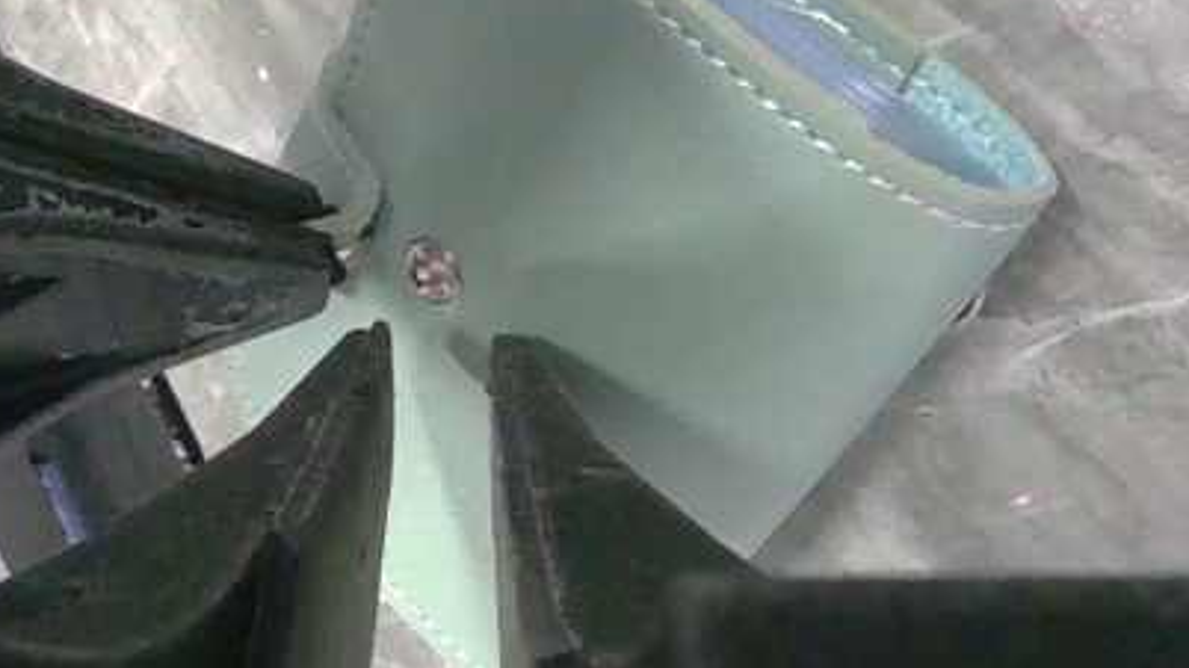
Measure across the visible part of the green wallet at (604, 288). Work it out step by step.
Physical span: about 7.2 cm
Endpoints: (324, 77), (834, 462)
Span in pixels = sqrt((834 - 324)^2 + (462 - 77)^2) = 639 px
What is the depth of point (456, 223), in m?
0.15
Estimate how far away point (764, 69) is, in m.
0.12
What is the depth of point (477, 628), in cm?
17.7
